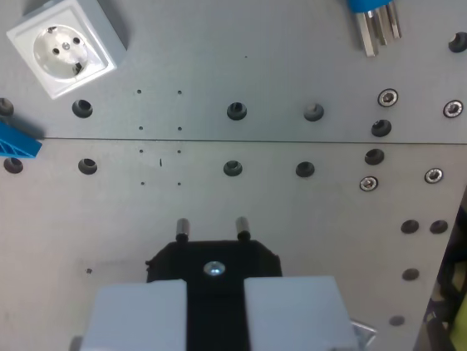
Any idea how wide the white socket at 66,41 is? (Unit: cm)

7.1 cm

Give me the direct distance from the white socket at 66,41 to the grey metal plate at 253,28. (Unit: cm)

15.1 cm

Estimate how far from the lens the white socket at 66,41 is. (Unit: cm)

38.9 cm

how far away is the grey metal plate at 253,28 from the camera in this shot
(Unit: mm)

421 mm

